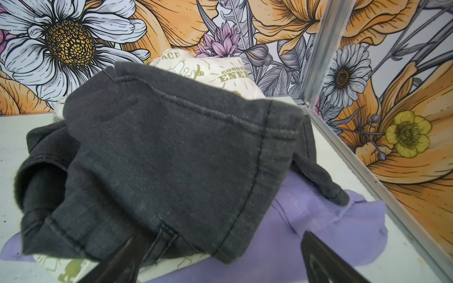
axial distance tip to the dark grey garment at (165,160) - 34mm.
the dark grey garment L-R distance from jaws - Left: 37mm.
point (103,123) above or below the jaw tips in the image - Above.
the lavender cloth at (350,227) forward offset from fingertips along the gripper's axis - 42mm.
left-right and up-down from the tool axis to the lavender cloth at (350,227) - Right: 124mm; down: 43mm.
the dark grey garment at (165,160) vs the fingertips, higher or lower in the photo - Higher.
